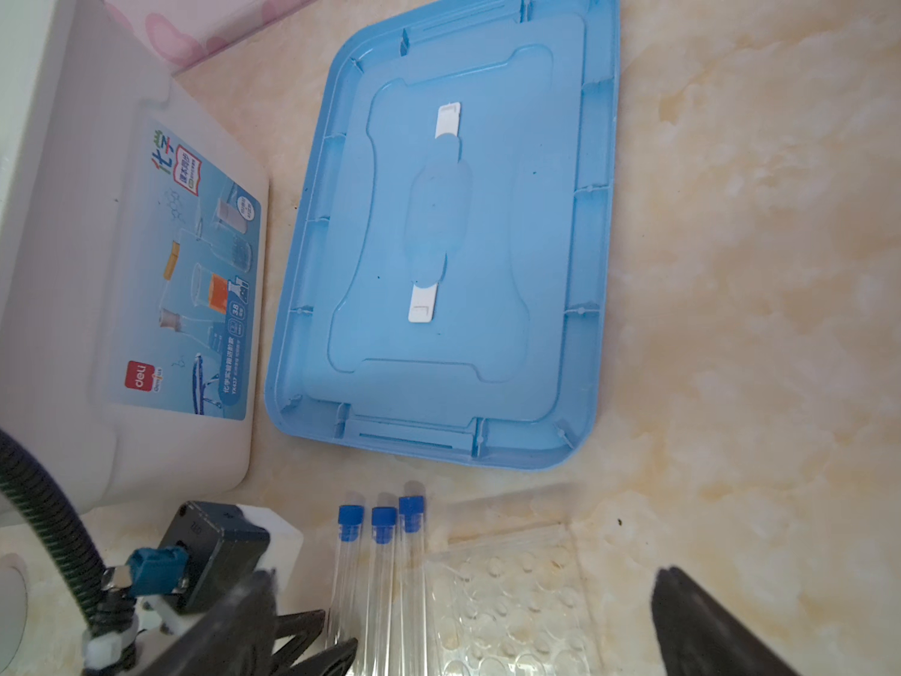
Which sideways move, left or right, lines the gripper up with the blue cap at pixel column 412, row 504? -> Left
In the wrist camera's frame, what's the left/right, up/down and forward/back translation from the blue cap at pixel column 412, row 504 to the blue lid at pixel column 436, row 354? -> 1.4 cm to the right, 8.8 cm up, 2.1 cm forward
